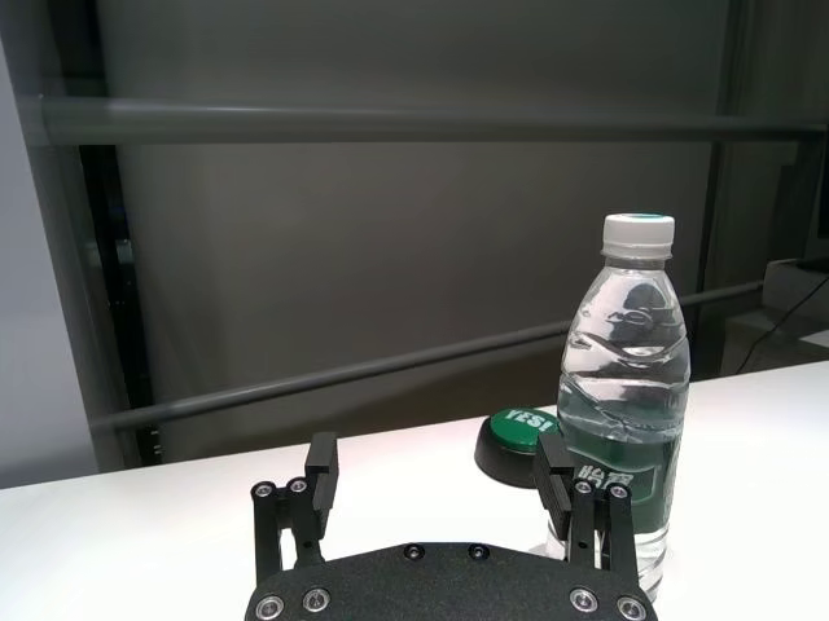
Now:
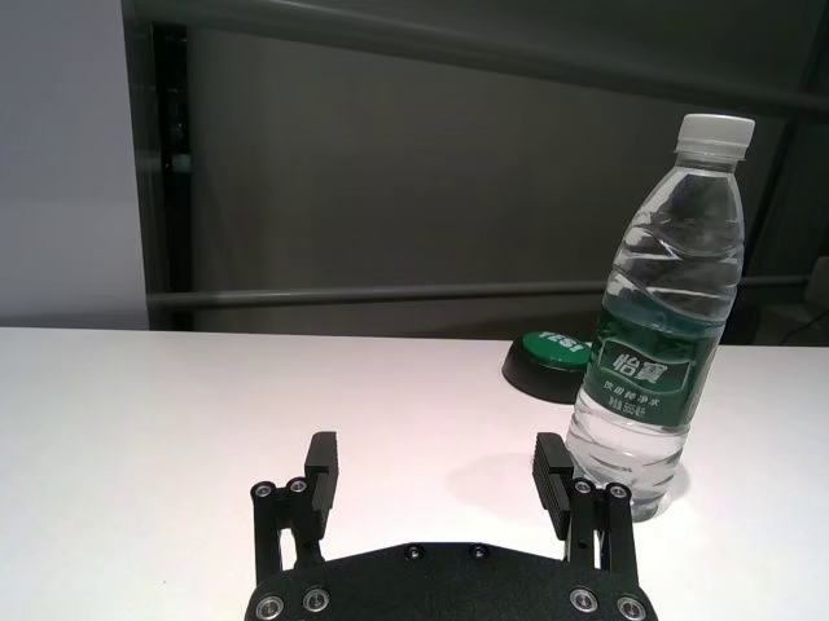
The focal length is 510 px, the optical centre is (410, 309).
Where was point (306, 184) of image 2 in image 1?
[256, 270]
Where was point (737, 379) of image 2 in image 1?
[712, 422]
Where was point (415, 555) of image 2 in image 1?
on the gripper
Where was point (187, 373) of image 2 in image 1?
[140, 522]
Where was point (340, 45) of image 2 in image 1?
[268, 141]
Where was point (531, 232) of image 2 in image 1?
[490, 280]
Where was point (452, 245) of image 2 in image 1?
[414, 305]
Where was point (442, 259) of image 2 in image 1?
[405, 321]
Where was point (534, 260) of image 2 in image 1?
[497, 307]
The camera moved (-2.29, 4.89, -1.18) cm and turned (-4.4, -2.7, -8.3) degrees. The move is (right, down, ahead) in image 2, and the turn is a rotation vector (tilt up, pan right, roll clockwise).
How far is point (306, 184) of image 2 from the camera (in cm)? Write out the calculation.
Same point in image 1: (256, 270)
Lens distortion: small
With the camera's turn undone = (256, 270) rotated by (4.4, 2.7, 8.3) degrees = (290, 211)
Disparity in y = 211 - 184 = 27 px
Pixels from centre = 211 - 309 = -98 px
Depth = (focal length × move down - pixels from centre × move ahead) / disparity = (510 × 4.89 - (-98) × (-1.18)) / 27 = (2493.9 - 115.64) / 27 = 2378.26 / 27 = 88.1 cm
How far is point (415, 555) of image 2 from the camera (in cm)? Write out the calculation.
Same point in image 1: it moves with the camera, so can't triangulate
Depth ≈ 10.8 cm
